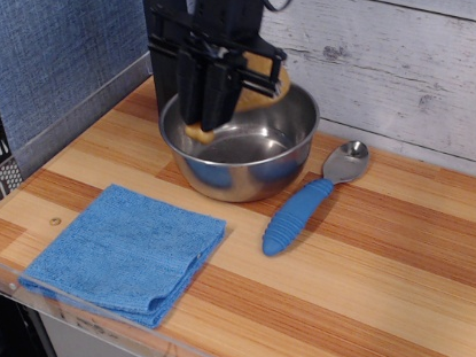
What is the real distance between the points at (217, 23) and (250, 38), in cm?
2.6
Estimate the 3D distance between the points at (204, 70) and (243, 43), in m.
0.038
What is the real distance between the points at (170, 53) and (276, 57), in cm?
8.4
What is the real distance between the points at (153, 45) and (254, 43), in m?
0.078
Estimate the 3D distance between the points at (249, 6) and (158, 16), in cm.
6.4
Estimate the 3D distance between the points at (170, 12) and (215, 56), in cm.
4.5
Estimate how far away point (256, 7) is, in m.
0.468
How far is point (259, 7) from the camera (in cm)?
47.2
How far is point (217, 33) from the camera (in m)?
0.452
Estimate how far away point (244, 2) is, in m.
0.452
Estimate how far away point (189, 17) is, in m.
0.476
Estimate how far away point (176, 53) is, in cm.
48.0
